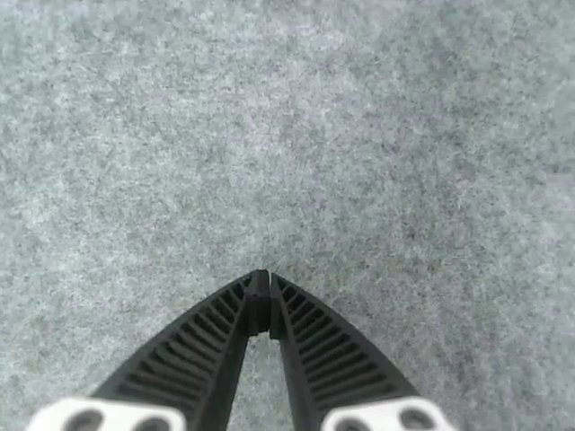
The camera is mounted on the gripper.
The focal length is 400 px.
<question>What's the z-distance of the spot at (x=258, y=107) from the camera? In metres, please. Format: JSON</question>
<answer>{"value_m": 0.147}</answer>
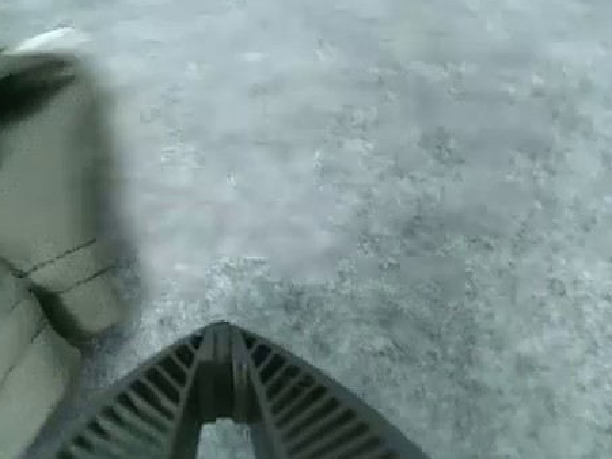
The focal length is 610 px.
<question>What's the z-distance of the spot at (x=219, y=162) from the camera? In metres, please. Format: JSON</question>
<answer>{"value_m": 0.168}</answer>
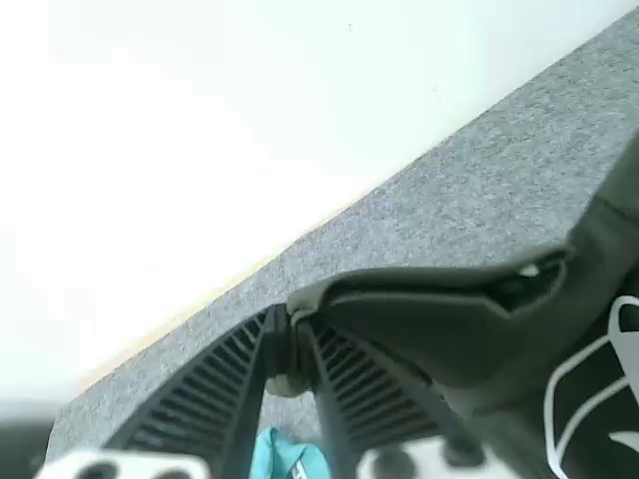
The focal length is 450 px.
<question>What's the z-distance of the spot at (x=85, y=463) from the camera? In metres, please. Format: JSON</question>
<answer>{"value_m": 0.071}</answer>
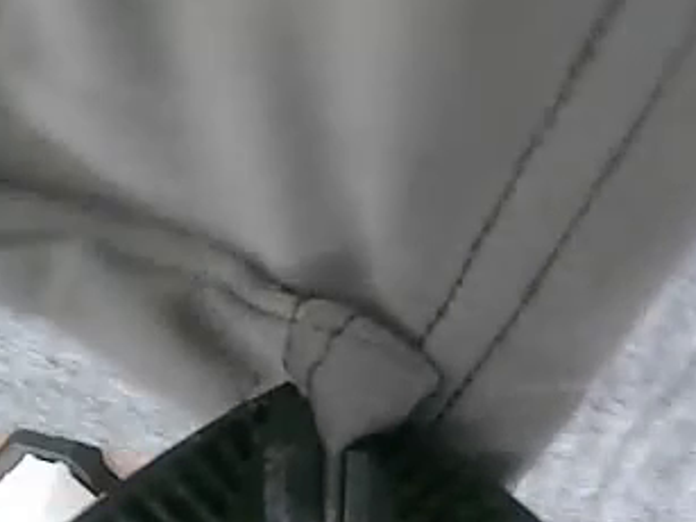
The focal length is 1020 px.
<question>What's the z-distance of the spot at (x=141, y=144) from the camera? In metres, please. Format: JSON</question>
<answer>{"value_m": 0.146}</answer>
